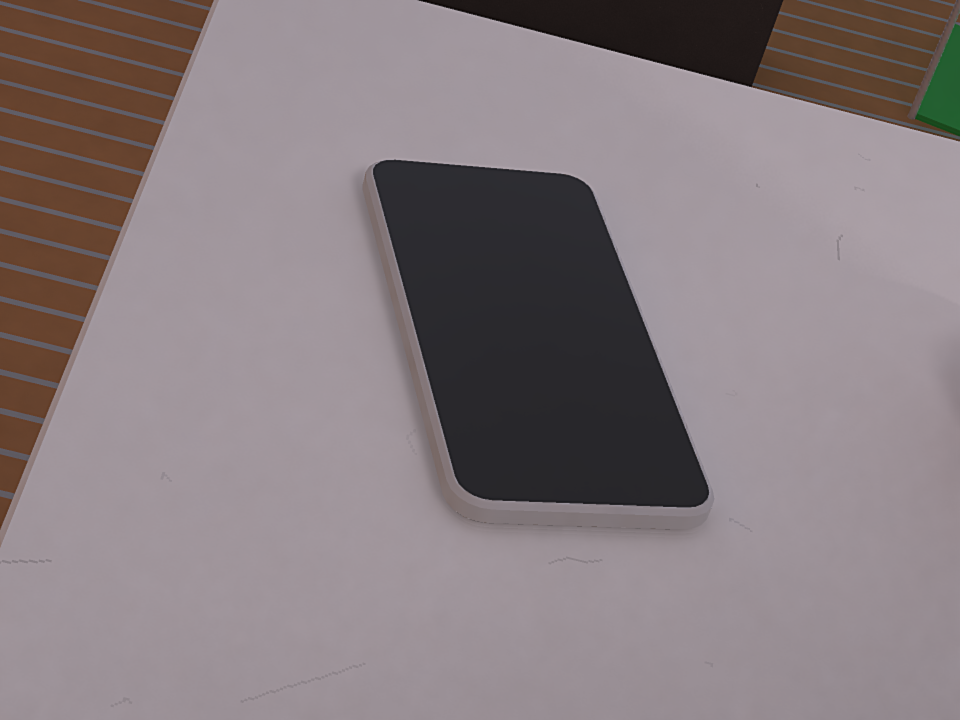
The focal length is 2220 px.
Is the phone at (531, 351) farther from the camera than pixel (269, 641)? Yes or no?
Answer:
yes
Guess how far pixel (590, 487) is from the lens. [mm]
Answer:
around 608 millimetres
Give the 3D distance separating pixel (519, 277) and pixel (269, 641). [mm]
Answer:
around 173 millimetres
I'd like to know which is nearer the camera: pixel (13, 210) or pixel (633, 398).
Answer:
pixel (633, 398)
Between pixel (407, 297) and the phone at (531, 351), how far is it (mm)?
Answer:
around 40 millimetres
